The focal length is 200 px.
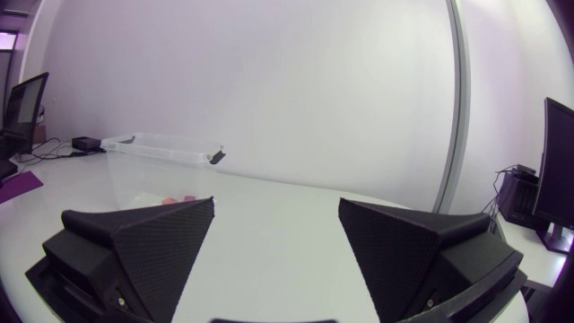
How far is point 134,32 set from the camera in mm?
741

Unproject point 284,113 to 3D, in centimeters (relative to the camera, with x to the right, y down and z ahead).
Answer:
(2.2, -14.3, 76.4)

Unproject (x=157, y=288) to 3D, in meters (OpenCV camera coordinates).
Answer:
(-0.042, 0.047, 0.049)

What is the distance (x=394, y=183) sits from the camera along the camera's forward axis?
774mm

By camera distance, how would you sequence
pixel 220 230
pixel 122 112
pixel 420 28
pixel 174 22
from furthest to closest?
pixel 122 112 > pixel 174 22 > pixel 420 28 > pixel 220 230

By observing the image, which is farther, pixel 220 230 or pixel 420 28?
pixel 420 28

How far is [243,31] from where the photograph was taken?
71.0cm

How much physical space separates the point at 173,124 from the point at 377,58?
900 millimetres

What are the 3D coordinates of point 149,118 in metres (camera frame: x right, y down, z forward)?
(-0.617, -0.154, 0.824)

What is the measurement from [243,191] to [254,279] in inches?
15.51

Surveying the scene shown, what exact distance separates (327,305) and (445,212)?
0.595 m

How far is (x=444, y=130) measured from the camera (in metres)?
0.700

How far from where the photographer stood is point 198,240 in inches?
3.26

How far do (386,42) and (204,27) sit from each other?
75.9 cm

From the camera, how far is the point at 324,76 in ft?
2.363

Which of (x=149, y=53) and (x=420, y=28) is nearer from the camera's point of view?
(x=420, y=28)

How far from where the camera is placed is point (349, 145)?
2.505 feet

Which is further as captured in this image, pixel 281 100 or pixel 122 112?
pixel 122 112

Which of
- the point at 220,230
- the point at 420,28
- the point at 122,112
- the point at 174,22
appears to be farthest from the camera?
the point at 122,112

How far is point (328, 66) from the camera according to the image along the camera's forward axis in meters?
0.710

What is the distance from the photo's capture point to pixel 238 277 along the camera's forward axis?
11.25 inches

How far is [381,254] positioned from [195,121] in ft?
2.794
